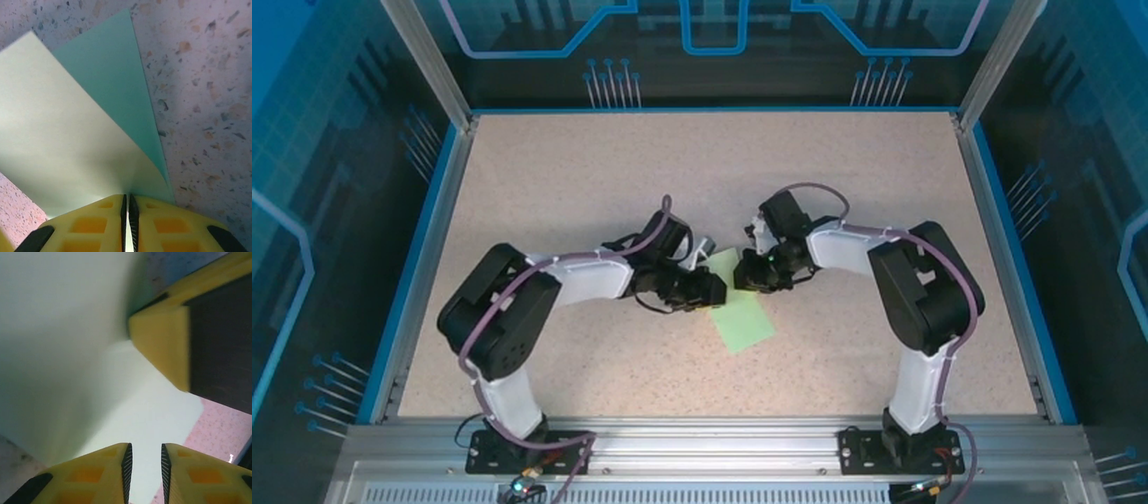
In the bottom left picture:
Input: Tell me the horizontal and vertical moves to align the end effector with the paper at (55, 346).
Output: 3.6 cm left / 4.8 cm up
Input: How far ahead of the fingertips is the paper at (55, 346), measured along the gripper's pointing direction?
Output: approximately 0.8 cm
